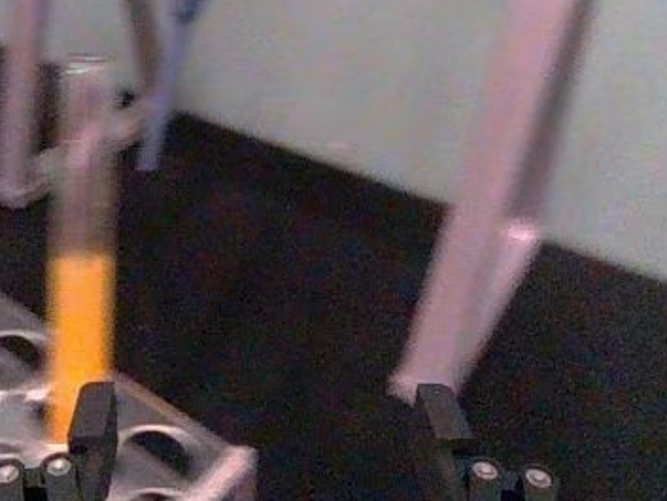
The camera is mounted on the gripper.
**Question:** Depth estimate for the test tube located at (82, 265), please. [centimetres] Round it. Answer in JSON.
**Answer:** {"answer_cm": 24}

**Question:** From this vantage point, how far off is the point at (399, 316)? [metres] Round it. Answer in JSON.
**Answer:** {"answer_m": 0.42}

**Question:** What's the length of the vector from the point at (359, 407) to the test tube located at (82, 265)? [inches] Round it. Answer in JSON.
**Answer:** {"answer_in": 7}

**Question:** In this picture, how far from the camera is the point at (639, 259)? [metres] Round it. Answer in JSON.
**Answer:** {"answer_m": 0.48}

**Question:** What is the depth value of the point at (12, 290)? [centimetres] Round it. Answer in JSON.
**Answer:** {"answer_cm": 39}

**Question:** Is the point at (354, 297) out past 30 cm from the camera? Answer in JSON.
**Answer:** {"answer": true}

